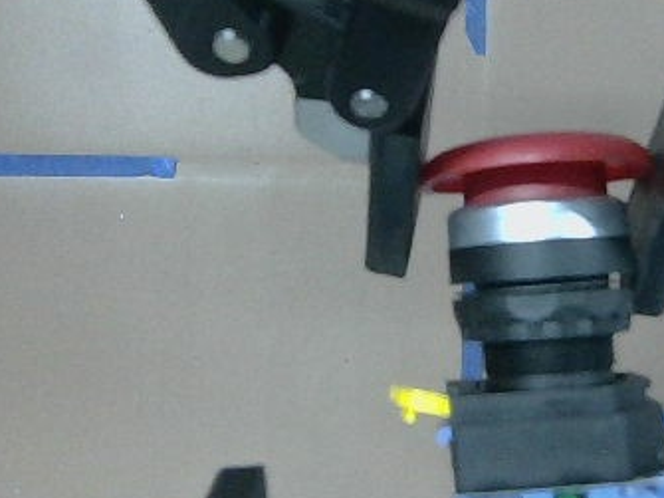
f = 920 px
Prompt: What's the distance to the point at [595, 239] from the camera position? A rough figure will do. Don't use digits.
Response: five inches

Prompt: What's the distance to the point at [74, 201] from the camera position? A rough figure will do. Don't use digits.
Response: seventeen inches

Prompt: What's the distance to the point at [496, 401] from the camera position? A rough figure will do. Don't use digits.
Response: five inches

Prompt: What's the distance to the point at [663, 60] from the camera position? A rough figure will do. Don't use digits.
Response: sixteen inches

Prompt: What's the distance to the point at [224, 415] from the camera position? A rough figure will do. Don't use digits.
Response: seventeen inches

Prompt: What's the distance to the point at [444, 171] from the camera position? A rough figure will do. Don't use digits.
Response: six inches

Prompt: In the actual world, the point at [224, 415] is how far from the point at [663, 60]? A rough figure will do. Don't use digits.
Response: ten inches

